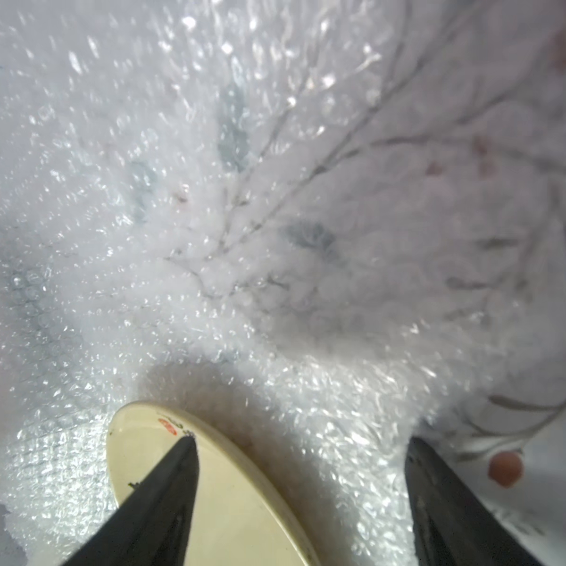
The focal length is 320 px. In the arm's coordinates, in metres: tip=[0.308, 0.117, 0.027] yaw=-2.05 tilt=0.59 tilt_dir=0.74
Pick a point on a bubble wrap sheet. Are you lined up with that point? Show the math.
Bubble wrap sheet: at (203, 219)
Where the gripper would land: (335, 417)
Gap right in the image ~ -0.058 m
Gap up in the image ~ 0.062 m
Image right, in the arm's axes = (cos(yaw), sin(yaw)) = (cos(-2.05), sin(-2.05)) = (-0.461, -0.887)
Image up, in the arm's axes = (-sin(yaw), cos(yaw)) = (0.887, -0.461)
Move = gap right * image right + gap up * image up = -0.058 * (-0.461, -0.887) + 0.062 * (0.887, -0.461) = (0.082, 0.023) m
New position = tip + move = (0.308, 0.117) + (0.082, 0.023) = (0.390, 0.140) m
Length of the move = sqrt(0.082**2 + 0.023**2) = 0.085 m
Lined up (within 0.02 m)? 0.085 >= 0.02, so no
